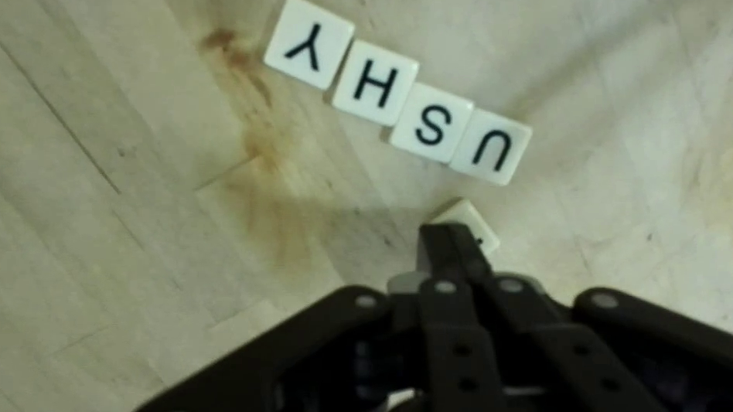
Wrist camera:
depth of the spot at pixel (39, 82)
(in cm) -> I'd estimate 14.6 cm.
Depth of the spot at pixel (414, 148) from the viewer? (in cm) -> I'd estimate 15.9 cm.
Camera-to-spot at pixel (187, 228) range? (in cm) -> Approximately 16.6 cm.
